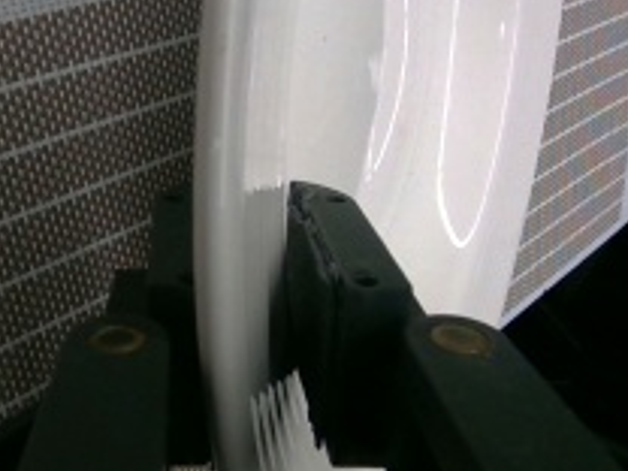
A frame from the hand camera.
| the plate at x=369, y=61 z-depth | 170 mm |
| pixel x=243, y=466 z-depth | 78 mm |
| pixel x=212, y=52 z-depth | 67 mm |
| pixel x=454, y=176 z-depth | 193 mm |
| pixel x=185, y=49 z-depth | 145 mm |
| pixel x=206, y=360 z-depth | 73 mm |
